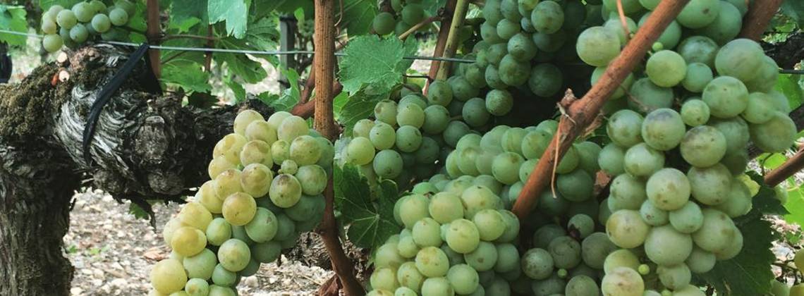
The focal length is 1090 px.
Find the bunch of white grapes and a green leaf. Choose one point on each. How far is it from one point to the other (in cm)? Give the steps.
Bunch of white grapes: at (520, 161), depth ~ 48.9 cm
Green leaf: at (363, 206), depth ~ 54.6 cm
Gap across the image ~ 7.6 cm
Depth gap = 54.6 - 48.9 = 5.7 cm
Total distance = sqrt(gap across the image**2 + depth gap**2) = sqrt(7.6**2 + 5.7**2) = 9.5 cm
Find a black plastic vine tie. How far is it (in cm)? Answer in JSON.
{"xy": [107, 96], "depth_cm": 79.2}
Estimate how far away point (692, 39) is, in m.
0.436
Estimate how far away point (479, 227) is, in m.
0.463
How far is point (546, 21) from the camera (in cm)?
50.9
